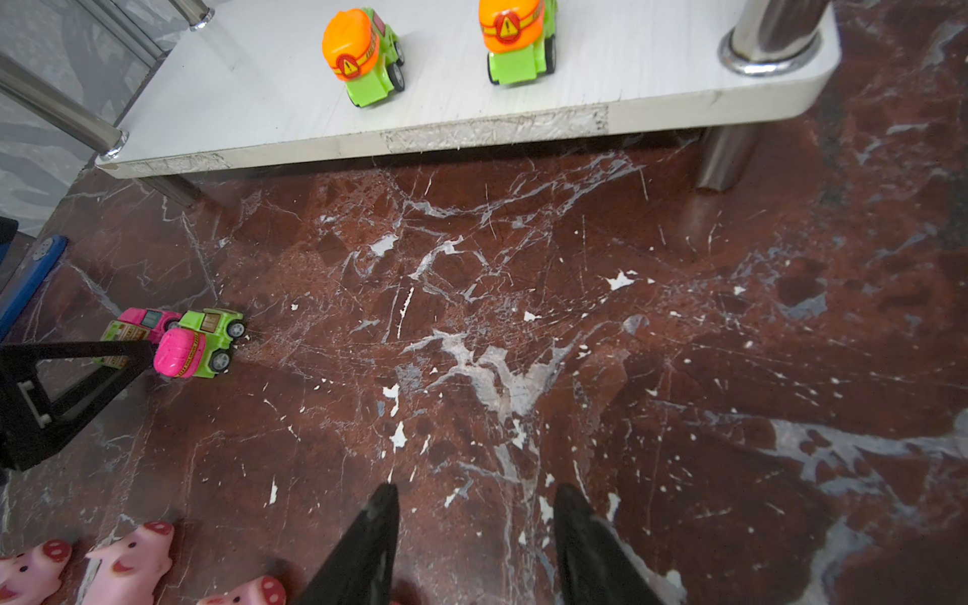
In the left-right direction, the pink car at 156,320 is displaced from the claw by 24 cm to the left.
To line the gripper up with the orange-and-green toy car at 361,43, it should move 5 cm to the left and 12 cm up.
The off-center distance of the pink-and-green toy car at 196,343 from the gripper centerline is 18 cm to the left.
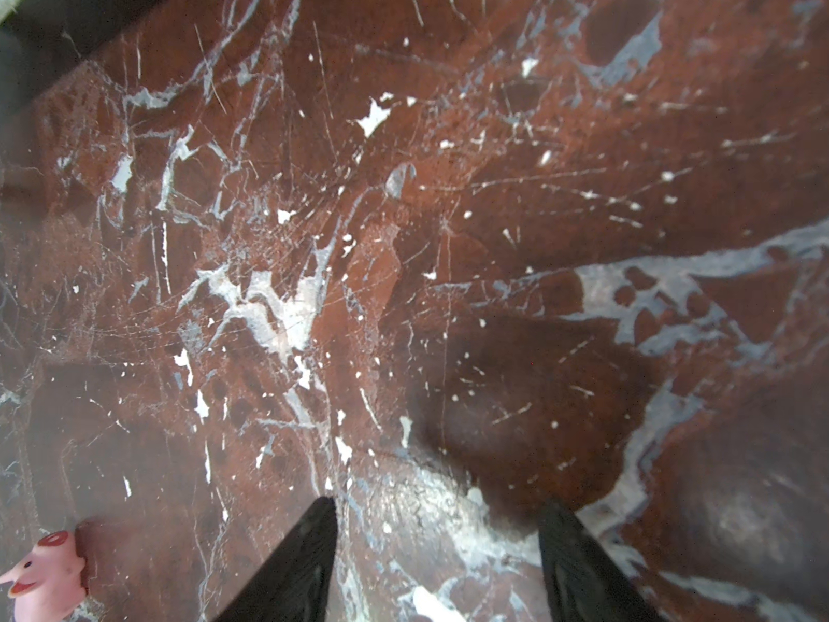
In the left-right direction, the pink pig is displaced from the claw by 22 cm to the left.
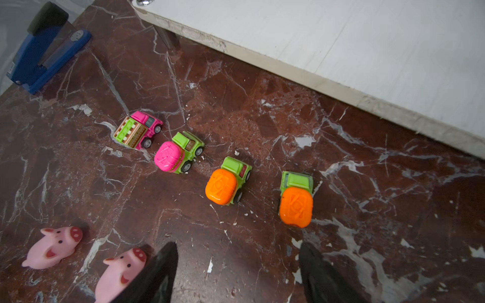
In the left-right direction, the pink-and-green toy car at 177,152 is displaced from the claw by 6 cm to the left.
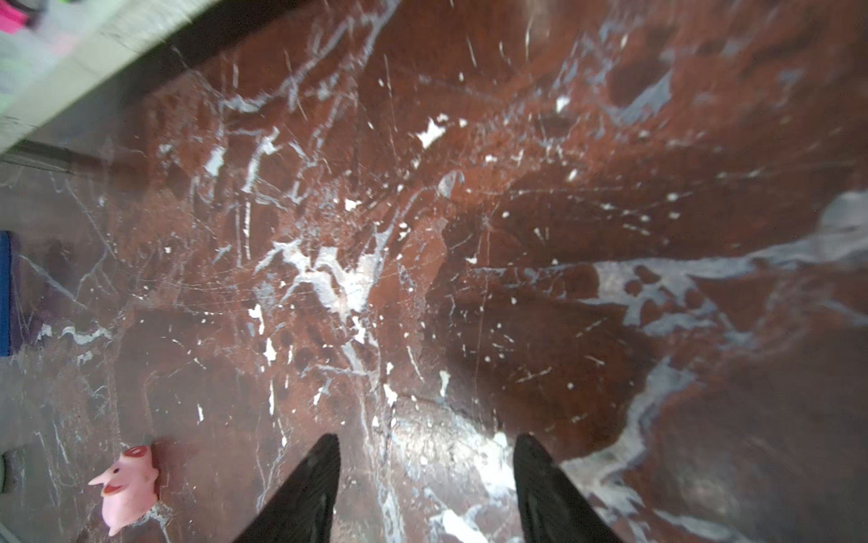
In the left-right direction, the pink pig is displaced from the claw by 20 cm to the left.
